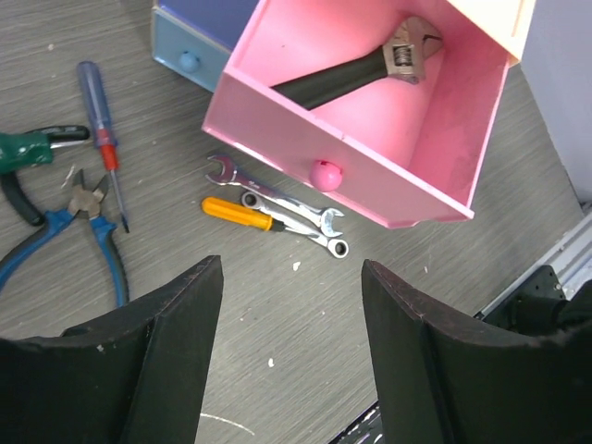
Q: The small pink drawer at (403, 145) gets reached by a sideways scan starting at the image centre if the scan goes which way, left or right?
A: right
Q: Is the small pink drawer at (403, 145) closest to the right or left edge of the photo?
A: right
